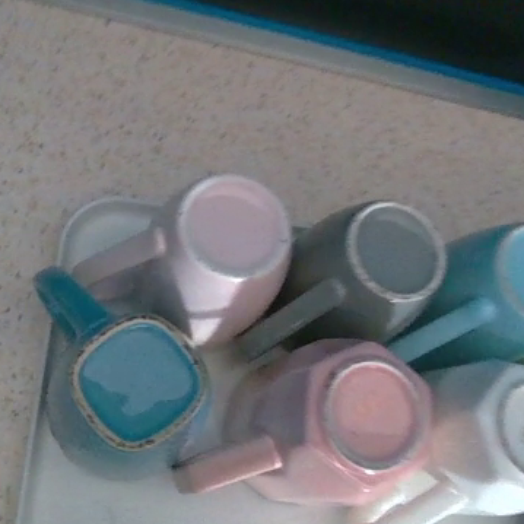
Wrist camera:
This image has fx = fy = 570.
Which direction, left or right, would the light blue mug located at (127, 396) travel in this view if relocated farther from the gripper on the same side?
Answer: left
If this shot were displayed unmirrored, unlike a selfie preview, is the pink mug located at (326, 426) on the left or right of the light blue mug located at (127, 396)?
Answer: right
